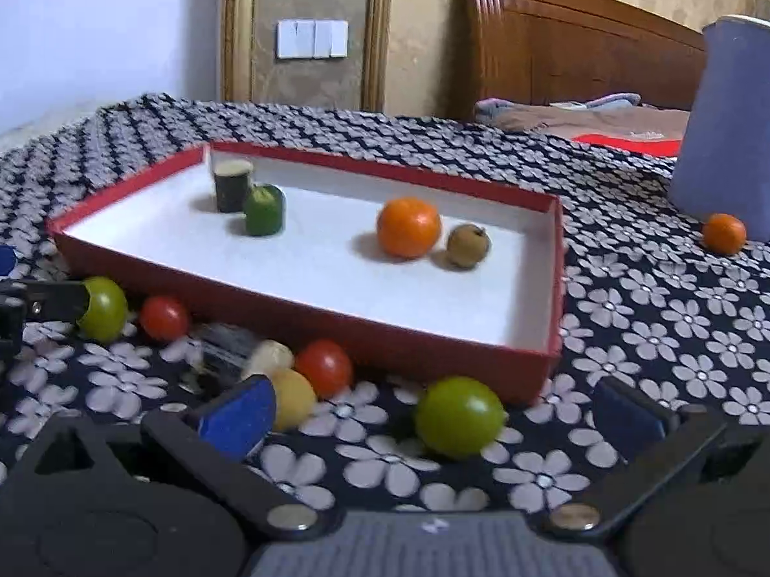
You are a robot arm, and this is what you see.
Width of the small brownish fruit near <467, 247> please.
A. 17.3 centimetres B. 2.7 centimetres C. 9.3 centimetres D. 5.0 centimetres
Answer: B.
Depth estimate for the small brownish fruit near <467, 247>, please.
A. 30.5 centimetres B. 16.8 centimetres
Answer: A.
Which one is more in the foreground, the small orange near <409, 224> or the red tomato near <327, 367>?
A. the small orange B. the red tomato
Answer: B.
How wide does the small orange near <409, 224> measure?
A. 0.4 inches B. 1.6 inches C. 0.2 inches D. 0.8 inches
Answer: B.
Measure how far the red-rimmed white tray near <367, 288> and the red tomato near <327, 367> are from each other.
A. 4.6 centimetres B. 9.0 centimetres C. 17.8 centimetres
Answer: B.
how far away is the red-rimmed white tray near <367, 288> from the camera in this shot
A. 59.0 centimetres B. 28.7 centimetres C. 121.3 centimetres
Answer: B.
